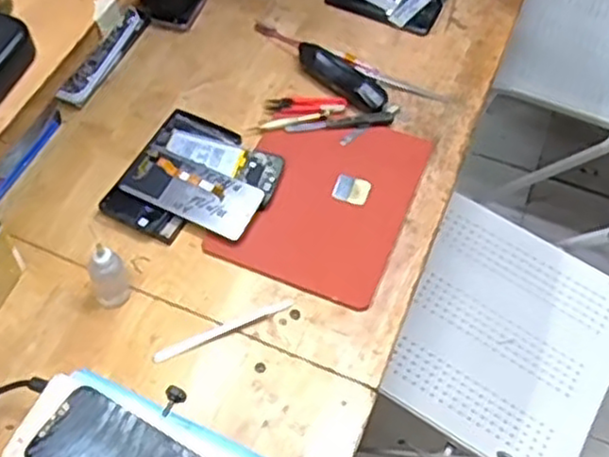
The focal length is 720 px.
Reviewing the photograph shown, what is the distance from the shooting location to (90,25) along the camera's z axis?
436 mm

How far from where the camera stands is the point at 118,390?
600 millimetres

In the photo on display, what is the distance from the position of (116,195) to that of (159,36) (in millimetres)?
257

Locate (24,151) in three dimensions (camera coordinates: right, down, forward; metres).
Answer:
(-0.327, -0.090, 0.823)

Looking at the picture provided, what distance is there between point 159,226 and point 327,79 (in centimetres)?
29.3

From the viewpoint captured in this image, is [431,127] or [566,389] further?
[566,389]

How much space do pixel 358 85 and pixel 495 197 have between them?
2.832 ft

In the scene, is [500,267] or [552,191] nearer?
[500,267]

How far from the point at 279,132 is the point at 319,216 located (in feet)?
0.403

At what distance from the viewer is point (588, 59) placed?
134.7 centimetres

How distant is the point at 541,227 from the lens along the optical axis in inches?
65.68

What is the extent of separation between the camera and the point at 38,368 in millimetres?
724

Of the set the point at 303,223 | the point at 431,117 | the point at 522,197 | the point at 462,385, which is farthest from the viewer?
the point at 522,197

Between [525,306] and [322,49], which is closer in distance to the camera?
[322,49]

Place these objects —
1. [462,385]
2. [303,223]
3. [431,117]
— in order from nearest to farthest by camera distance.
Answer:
[303,223]
[431,117]
[462,385]

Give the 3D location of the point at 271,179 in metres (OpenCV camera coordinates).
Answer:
(-0.038, -0.056, 0.832)

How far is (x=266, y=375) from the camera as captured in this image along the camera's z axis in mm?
734

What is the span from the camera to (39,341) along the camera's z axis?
73.9cm

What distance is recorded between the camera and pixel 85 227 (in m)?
0.794

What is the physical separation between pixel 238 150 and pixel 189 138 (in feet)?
0.204

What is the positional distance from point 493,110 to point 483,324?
82.4 centimetres

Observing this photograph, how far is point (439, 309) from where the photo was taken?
1.104 meters

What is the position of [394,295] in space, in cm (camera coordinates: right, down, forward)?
(9.8, 7.3, 79.1)
